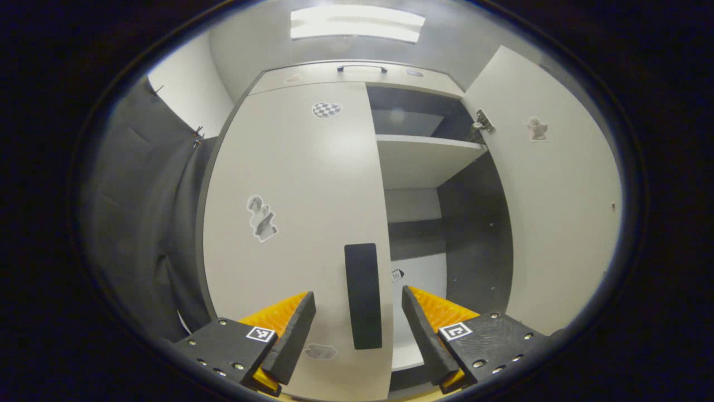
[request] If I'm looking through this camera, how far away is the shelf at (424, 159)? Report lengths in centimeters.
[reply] 36.3 centimeters
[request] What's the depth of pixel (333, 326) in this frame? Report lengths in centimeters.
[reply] 16.3 centimeters
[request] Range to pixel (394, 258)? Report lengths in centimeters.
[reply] 49.9 centimeters
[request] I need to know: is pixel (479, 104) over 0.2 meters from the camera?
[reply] yes
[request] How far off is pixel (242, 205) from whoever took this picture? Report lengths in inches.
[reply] 8.0 inches
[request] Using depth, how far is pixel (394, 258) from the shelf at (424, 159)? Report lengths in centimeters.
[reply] 32.6 centimeters
